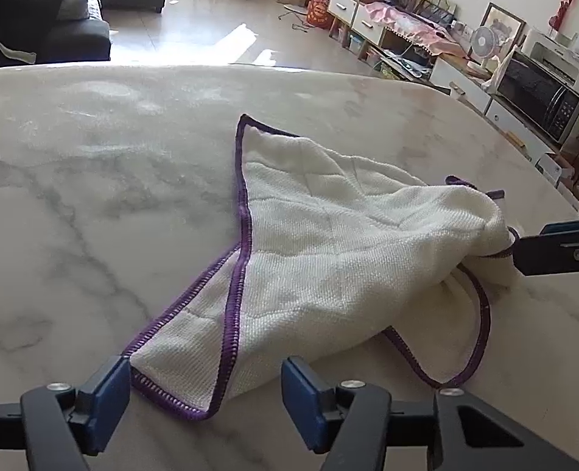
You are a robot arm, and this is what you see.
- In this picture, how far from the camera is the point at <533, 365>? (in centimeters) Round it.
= 24
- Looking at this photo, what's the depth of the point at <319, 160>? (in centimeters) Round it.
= 32
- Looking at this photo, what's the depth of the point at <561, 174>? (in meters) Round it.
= 1.68
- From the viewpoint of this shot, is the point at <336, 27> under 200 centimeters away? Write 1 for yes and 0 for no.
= 0
